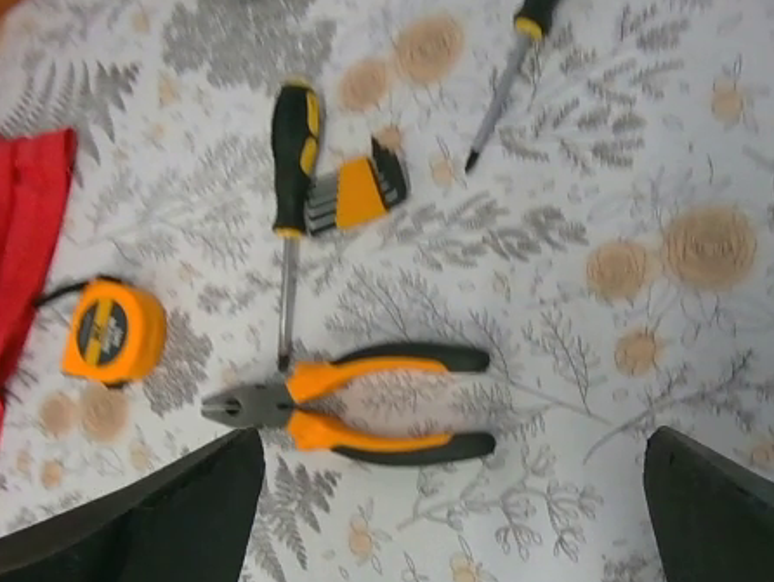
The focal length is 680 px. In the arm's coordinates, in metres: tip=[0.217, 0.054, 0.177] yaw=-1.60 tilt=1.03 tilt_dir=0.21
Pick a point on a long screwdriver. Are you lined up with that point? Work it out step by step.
Long screwdriver: at (542, 0)
Spot straight below the gripper: (592, 434)
Gap right in the image ≈ -0.017 m
Gap up in the image ≈ 0.207 m
Image right, in the arm's axes = (cos(yaw), sin(yaw)) = (cos(-1.60), sin(-1.60)) = (-0.029, -1.000)
Image up, in the arm's axes = (-sin(yaw), cos(yaw)) = (1.000, -0.029)
Move = gap right × image right + gap up × image up = -0.017 × (-0.029, -1.000) + 0.207 × (1.000, -0.029) = (0.207, 0.011) m
Goal = tip + move = (0.217, 0.054) + (0.207, 0.011) = (0.424, 0.065) m
Distance to move = √(0.207² + 0.011²) = 0.207 m
Lined up (within 0.02 m)? 0.207 ≥ 0.02, so no
